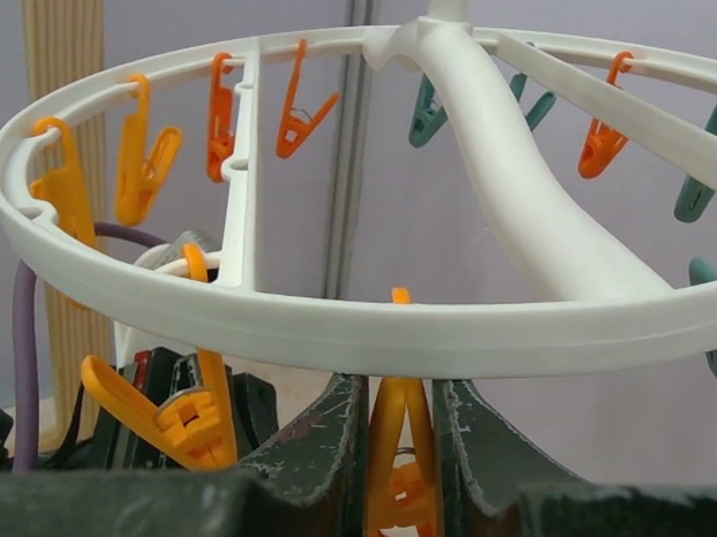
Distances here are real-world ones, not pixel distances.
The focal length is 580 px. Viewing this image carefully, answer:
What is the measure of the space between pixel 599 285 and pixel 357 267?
0.77 metres

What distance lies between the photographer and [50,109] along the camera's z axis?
17.9 centimetres

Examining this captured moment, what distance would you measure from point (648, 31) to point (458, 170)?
25.5 centimetres

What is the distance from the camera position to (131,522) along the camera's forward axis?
0.03 m

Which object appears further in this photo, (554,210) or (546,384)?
(546,384)

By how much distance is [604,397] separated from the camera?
538mm

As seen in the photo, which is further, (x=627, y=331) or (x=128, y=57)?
(x=128, y=57)

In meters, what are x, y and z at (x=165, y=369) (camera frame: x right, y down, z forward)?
(-0.073, 0.039, 0.232)

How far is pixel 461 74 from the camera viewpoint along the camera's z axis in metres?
0.19

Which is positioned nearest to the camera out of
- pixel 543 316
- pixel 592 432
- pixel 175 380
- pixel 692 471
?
pixel 543 316

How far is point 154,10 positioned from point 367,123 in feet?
0.93

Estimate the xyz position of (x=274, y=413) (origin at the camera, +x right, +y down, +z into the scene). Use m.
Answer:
(-0.036, 0.063, 0.256)

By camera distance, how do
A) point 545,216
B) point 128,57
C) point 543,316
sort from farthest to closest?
1. point 128,57
2. point 545,216
3. point 543,316

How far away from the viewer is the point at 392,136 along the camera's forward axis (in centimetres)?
75.1

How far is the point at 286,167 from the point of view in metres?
0.79

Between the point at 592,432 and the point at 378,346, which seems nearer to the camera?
the point at 378,346

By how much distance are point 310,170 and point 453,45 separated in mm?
622

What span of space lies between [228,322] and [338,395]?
0.93 inches

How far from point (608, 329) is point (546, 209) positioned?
0.151ft

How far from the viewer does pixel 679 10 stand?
42.6 centimetres

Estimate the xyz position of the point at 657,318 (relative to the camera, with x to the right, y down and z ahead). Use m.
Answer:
(0.052, 0.009, 0.095)

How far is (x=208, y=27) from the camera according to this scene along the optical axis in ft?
2.14

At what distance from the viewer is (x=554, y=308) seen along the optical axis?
0.09 m
